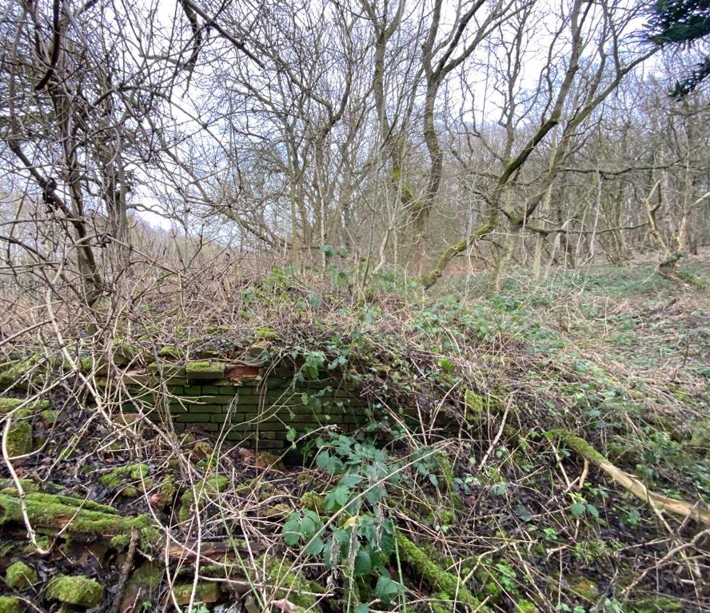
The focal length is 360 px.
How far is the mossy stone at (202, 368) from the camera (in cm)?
318.9
